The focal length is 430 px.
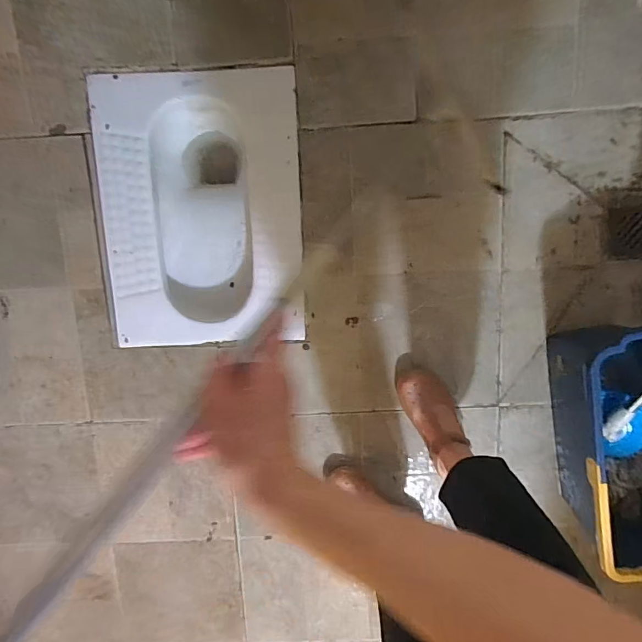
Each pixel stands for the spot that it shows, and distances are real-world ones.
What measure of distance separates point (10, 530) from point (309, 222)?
0.975 m

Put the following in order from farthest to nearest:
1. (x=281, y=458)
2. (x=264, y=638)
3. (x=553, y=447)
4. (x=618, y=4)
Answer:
(x=264, y=638)
(x=553, y=447)
(x=618, y=4)
(x=281, y=458)

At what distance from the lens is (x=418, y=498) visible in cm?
95.7

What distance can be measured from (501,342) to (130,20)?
3.145ft

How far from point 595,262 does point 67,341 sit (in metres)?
1.107

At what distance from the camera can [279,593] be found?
102.4 cm

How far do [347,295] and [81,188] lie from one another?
1.869 feet

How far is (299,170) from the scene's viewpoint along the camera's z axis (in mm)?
839

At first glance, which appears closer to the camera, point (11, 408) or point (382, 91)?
point (382, 91)

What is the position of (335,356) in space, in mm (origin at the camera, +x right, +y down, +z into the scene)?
(30, 76, 916)

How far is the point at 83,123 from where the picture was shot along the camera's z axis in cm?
83.0

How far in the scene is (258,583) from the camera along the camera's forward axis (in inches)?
40.15

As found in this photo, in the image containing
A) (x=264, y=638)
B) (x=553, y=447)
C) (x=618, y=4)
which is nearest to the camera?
(x=618, y=4)

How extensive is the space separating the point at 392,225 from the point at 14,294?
2.611 ft

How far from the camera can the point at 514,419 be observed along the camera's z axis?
93.6 centimetres

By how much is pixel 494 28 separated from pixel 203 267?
725 mm

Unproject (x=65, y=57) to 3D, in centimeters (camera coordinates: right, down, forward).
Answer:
(-48.2, -49.7, 81.0)

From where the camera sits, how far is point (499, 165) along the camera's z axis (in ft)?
2.760

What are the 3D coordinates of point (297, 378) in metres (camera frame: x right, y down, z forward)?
(-0.051, 0.122, 0.915)

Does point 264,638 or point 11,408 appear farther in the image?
point 264,638

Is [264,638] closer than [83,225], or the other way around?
[83,225]

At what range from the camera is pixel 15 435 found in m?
0.943

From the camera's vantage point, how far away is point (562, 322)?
903 mm
